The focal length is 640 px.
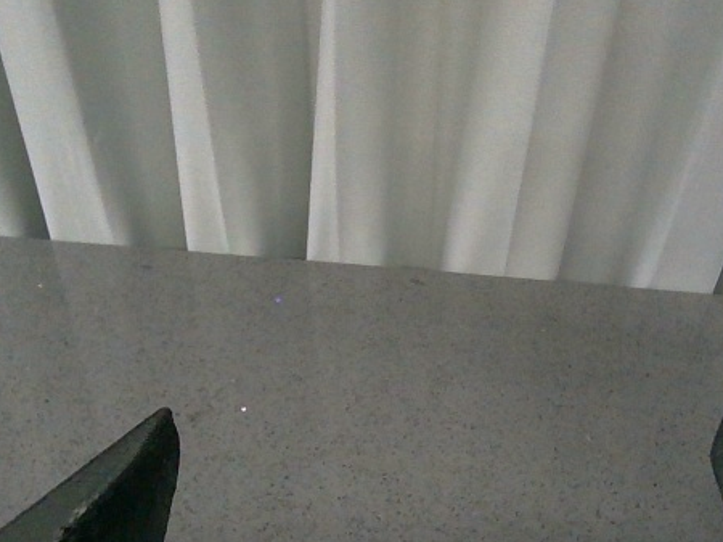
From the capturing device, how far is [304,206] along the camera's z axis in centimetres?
72.2

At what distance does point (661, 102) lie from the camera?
0.581 meters

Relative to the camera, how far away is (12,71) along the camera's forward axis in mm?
627

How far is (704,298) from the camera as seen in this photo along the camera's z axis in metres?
0.655

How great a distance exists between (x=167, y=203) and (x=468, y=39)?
1.200 feet

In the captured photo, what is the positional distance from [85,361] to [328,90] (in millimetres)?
317

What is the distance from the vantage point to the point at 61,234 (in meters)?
0.738

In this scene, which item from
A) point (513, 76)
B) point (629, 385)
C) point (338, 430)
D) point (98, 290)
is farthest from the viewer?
point (98, 290)

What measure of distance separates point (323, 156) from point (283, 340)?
18.3cm

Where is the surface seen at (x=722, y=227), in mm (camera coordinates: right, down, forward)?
(351, -42, 613)

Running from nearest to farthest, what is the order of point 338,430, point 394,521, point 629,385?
point 394,521 < point 338,430 < point 629,385

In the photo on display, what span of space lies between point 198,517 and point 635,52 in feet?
1.685

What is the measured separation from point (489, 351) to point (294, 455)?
0.205 meters

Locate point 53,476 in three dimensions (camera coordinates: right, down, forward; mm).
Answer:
(-208, 139, 431)

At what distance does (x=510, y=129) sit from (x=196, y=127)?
295 mm

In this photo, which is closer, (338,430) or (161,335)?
(338,430)

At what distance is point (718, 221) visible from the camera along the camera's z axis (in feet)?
1.995

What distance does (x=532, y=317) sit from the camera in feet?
2.029

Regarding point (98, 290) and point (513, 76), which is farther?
point (98, 290)

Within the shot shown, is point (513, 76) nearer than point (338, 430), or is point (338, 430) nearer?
point (338, 430)

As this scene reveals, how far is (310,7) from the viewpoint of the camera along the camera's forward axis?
590 mm

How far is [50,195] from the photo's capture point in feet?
2.320

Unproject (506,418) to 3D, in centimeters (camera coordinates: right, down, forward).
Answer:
(11.3, 11.4, 48.9)
